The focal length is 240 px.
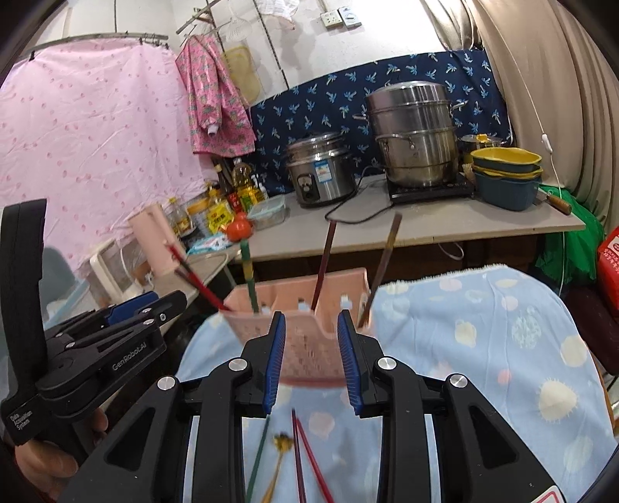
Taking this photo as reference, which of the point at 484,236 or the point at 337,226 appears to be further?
the point at 337,226

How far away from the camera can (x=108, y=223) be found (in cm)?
61.6

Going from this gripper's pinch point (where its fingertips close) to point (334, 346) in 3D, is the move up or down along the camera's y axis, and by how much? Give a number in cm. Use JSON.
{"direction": "down", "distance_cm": 6.1}

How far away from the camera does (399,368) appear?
7.1cm

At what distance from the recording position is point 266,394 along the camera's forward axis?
0.067 m

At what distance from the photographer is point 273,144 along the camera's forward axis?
1.084 meters

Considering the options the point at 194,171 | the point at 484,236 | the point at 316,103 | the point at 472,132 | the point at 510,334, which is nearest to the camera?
the point at 510,334

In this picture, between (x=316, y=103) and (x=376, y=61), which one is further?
(x=316, y=103)

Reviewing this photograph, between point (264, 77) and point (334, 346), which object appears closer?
point (334, 346)

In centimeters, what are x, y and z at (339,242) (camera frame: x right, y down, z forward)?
(7.2, -4.6, 60.3)

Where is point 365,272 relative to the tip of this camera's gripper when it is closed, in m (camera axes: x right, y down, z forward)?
(0.059, -0.022, 0.135)

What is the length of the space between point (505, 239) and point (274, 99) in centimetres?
108.8

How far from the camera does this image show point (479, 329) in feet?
0.875

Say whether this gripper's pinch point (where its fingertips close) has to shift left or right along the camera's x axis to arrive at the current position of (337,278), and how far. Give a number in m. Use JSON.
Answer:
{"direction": "right", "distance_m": 0.030}

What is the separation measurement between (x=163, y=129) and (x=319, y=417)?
3.980 feet

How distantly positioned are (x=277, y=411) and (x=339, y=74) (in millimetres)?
1134

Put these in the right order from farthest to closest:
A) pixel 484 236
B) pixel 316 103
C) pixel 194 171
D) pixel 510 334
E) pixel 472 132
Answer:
pixel 194 171 > pixel 316 103 > pixel 472 132 > pixel 484 236 > pixel 510 334

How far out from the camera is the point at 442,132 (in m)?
0.535

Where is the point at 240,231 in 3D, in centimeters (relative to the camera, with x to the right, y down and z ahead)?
(-24.9, -10.1, 81.6)

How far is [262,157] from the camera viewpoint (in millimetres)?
1151

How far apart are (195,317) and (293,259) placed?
38.1 cm

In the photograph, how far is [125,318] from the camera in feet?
0.486

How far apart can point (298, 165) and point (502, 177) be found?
2.172 ft

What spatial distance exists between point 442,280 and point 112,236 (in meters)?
0.991

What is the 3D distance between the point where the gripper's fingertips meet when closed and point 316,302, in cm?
16.1

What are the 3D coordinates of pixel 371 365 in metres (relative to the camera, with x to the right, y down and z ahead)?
(0.021, 0.037, 0.078)

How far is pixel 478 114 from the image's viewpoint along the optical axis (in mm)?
633
